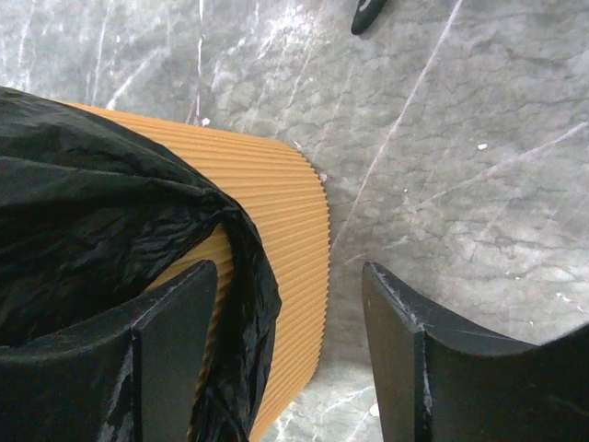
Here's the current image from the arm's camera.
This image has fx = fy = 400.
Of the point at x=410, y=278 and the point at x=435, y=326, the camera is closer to the point at x=435, y=326.
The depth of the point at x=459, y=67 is 21.2 cm.
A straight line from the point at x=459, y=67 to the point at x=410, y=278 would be 12.3 cm long.
